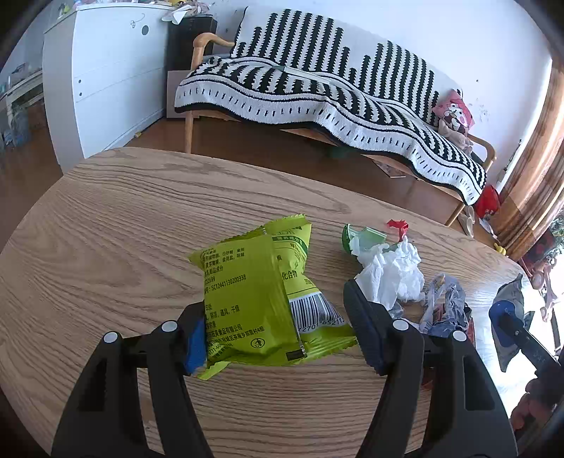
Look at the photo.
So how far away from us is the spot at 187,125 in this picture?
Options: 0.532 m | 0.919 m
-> 0.919 m
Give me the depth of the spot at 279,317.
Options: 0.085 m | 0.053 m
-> 0.085 m
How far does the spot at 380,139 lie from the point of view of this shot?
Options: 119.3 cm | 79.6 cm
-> 79.6 cm
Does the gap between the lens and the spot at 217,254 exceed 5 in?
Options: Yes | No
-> No
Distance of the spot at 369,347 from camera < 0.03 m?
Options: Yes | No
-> No
